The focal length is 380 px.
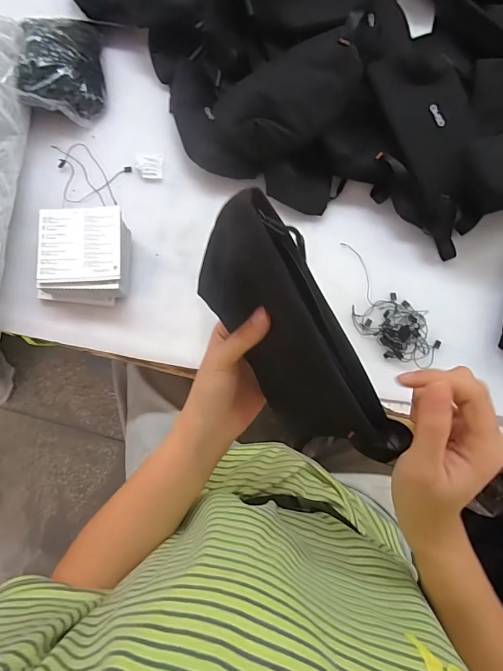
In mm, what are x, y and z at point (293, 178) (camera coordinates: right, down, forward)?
(56, -208, 499)

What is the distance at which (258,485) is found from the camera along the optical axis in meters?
0.41

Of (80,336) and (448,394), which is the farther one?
(80,336)

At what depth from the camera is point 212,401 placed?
297 mm

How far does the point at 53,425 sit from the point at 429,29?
53.77 inches

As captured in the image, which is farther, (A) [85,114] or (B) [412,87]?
(A) [85,114]

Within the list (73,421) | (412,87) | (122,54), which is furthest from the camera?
(73,421)

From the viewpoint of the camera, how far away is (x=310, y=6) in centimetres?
48.4

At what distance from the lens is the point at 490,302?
1.593ft

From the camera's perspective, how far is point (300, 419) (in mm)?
286

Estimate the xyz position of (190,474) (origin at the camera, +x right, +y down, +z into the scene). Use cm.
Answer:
(-5.2, 11.9, 32.1)

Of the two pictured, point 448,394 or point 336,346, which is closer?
point 448,394

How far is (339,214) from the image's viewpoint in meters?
0.52

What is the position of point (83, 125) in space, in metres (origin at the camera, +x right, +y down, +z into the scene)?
(-0.240, -0.300, 0.539)

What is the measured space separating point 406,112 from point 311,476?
449mm

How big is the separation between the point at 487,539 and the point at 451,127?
0.81m

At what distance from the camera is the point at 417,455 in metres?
0.23

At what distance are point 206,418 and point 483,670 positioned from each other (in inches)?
10.39

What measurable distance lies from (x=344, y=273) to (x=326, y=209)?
0.10m

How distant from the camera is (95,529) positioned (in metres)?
0.34

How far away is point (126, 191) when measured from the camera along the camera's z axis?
1.735 feet

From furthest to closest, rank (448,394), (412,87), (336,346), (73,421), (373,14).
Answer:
(73,421) → (373,14) → (412,87) → (336,346) → (448,394)

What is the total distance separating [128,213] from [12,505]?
1.14 meters
